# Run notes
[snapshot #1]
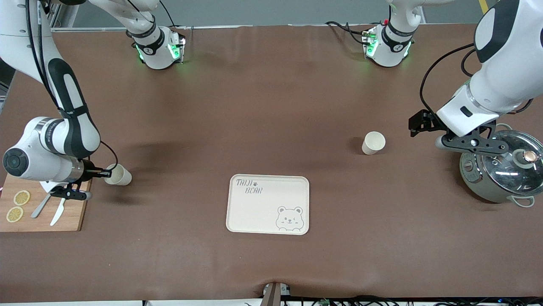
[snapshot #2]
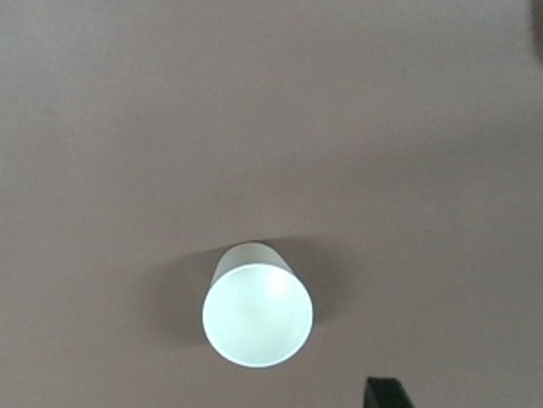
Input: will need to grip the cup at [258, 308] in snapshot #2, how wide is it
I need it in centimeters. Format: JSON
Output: {"result_cm": 8.0}
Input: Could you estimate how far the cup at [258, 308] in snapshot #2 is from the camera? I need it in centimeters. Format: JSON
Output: {"result_cm": 47.0}
